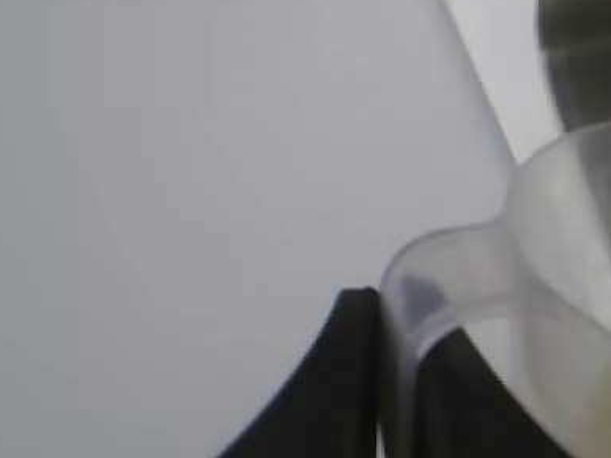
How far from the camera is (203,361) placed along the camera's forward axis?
43.5 centimetres

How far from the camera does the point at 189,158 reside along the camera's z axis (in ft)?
1.525

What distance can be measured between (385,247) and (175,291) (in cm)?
12.0

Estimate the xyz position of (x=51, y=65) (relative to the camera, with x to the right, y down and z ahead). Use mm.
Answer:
(-135, -88, 448)

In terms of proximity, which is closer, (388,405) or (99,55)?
(388,405)

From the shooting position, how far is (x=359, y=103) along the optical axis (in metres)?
0.487

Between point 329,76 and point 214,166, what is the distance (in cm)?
8.8

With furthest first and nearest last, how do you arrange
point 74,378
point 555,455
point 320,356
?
point 74,378, point 320,356, point 555,455

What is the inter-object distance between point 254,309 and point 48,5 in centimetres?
19.7

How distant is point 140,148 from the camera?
0.457 m

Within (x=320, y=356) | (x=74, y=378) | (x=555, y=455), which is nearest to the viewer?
(x=555, y=455)

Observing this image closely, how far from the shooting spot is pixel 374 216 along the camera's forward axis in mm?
479

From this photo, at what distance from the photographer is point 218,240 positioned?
46.1 cm

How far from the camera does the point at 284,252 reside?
467mm

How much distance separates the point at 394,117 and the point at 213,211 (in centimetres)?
12.3

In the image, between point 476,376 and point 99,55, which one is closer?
point 476,376

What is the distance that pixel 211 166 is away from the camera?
0.468m

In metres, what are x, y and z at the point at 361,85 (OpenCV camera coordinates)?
(0.033, -0.087, 0.488)

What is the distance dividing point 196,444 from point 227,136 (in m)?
0.166

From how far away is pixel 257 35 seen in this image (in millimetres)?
478

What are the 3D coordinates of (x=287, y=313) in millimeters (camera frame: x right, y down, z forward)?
(-10, 46, 453)

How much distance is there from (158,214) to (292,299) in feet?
0.284

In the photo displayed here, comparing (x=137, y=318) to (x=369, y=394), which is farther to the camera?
(x=137, y=318)
